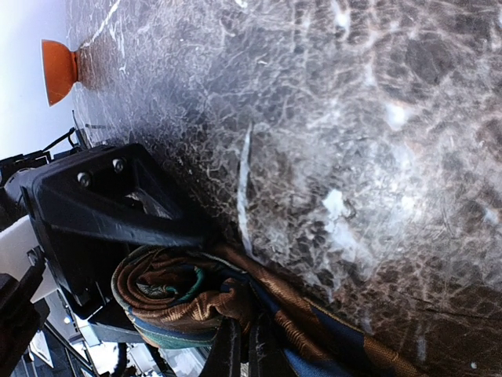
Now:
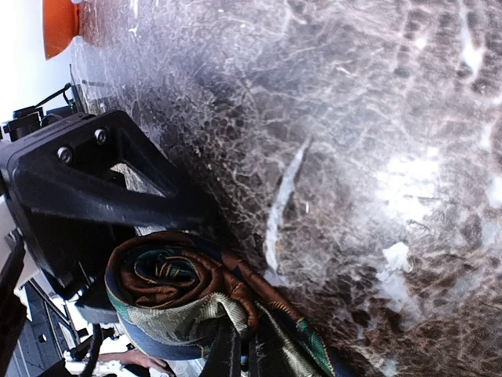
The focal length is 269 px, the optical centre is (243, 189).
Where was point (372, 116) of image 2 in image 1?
[287, 90]
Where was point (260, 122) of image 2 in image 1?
[218, 121]
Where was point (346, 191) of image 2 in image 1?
[283, 157]
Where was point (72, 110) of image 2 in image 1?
[78, 152]
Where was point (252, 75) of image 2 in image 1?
[207, 85]
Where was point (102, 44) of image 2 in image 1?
[99, 85]
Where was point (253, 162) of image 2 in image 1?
[219, 157]
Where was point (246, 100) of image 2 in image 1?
[206, 106]
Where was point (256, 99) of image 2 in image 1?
[212, 103]
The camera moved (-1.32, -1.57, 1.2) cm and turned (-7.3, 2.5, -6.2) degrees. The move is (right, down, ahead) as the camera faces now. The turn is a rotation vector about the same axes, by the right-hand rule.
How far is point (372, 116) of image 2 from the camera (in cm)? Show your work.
In image 1: (287, 90)
Lens distortion: too large to triangulate
Estimated depth ≈ 4.4 cm
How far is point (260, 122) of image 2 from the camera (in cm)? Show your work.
In image 1: (218, 121)
Lens distortion: small
With the camera's turn undone = (218, 121) rotated by (7.3, -2.5, 6.2) degrees = (215, 80)
Disparity in x = 215 - 260 = -45 px
Pixels from centre = 215 - 243 = -28 px
Depth = (focal length · move right - pixels from centre · move ahead) / disparity = (269 · (-1.32) - (-28) · 1.2) / (-45) = (-355.08 - (-33.6)) / (-45) = -321.48 / (-45) = 7.1 cm
